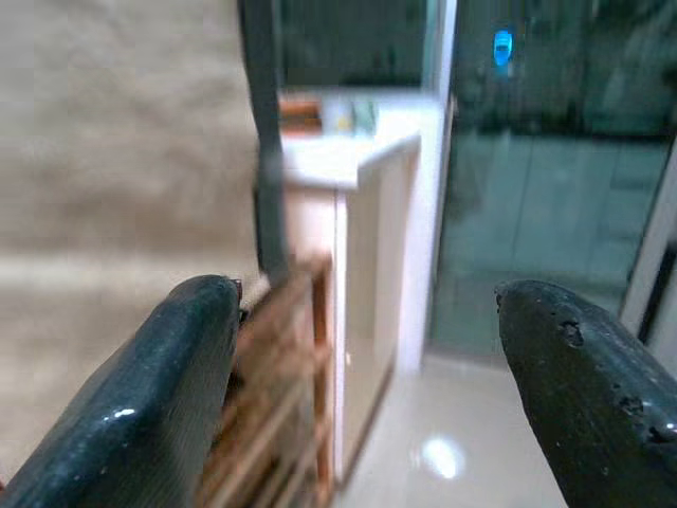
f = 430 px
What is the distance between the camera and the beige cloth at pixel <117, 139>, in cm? Estimated at 31.1cm.
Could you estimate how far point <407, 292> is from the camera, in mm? Estimated at 1176mm.
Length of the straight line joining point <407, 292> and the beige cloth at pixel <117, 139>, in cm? 95.5cm
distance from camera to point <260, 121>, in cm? Roughly 50.1cm from the viewpoint.
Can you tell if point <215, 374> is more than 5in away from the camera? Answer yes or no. No
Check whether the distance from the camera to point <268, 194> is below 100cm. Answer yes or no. Yes
